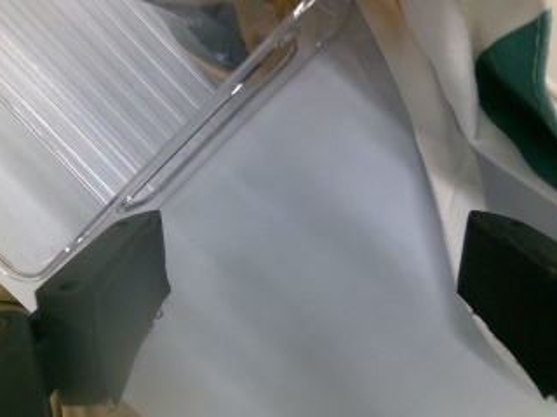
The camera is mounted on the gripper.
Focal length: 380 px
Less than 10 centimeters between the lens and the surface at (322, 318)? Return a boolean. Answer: False
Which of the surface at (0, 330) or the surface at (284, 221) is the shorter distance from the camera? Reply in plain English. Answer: That would be the surface at (0, 330).
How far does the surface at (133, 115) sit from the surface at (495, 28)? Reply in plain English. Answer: I get 15.7 centimeters.
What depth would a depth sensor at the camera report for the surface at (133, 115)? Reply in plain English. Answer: Its depth is about 18.8 centimeters.
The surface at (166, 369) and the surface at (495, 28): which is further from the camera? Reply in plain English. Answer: the surface at (166, 369)
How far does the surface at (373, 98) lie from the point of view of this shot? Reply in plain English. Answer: About 18.0 centimeters.
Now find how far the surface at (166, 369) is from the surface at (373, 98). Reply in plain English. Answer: Roughly 18.2 centimeters.
